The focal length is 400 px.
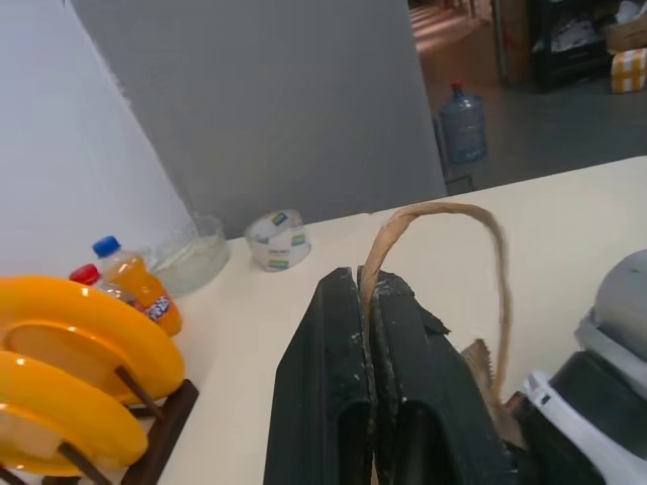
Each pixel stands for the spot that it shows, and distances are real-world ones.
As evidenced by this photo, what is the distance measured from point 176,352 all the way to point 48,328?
103 mm

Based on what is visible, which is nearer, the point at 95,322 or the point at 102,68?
the point at 95,322

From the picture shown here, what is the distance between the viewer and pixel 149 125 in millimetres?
746

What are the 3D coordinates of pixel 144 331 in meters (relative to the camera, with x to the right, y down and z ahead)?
(-0.151, 0.073, 0.335)

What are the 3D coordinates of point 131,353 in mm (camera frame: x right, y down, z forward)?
(-164, 92, 341)

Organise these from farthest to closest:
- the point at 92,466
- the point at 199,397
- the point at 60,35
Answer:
1. the point at 60,35
2. the point at 199,397
3. the point at 92,466

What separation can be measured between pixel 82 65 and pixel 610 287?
0.77 metres

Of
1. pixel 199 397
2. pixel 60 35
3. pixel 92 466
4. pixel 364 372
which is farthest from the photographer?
pixel 60 35

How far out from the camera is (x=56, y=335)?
327 millimetres

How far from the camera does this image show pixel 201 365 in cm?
46.8

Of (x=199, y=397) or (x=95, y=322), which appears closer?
(x=95, y=322)

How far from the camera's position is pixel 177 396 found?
0.41m

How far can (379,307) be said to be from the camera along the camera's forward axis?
74 mm

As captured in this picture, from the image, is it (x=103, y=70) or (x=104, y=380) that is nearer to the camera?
(x=104, y=380)

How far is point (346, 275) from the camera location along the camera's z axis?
3.28 inches

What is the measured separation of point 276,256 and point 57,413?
1.123ft

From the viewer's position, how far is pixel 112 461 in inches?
12.77

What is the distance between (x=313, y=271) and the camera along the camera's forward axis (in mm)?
561

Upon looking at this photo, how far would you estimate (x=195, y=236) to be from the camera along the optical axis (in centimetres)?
73.4

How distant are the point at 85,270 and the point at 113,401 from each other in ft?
0.62

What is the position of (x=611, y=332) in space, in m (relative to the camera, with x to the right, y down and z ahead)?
(0.139, 0.042, 0.192)

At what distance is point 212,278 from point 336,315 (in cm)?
59.4
